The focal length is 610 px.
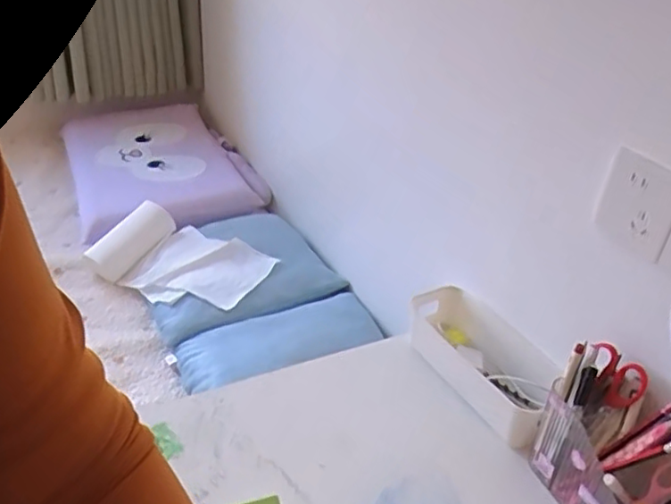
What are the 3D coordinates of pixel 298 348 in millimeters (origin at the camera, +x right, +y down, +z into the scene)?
(-70, 183, 1156)

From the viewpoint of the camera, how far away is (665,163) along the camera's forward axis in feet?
2.01

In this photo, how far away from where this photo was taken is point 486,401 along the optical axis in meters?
0.78

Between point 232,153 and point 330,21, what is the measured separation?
786 millimetres

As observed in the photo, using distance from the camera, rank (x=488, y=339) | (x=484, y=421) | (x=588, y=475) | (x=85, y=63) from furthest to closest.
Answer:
(x=85, y=63), (x=488, y=339), (x=484, y=421), (x=588, y=475)

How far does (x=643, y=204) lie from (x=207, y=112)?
181.0 cm

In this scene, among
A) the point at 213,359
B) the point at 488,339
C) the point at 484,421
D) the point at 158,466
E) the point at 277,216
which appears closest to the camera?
the point at 158,466

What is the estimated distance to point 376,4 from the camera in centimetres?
102.9

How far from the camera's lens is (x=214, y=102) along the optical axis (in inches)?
85.25

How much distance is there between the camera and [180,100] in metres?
2.19

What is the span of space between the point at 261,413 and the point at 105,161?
127.0cm

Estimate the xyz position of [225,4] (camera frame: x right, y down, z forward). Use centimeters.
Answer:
(-37.0, -82.9, 205.6)

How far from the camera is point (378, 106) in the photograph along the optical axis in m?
1.13

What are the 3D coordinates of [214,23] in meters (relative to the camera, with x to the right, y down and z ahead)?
(-0.417, -0.786, 2.110)

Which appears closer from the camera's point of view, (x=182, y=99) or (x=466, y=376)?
(x=466, y=376)

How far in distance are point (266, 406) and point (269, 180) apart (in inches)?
39.05

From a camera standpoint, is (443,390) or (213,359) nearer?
(443,390)

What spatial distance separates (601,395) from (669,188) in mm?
244

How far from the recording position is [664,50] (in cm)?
44.7

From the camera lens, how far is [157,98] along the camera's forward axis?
85.09 inches

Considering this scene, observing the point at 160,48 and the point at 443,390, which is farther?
the point at 160,48

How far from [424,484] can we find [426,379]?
187mm

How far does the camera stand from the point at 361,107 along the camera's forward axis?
1.18 m
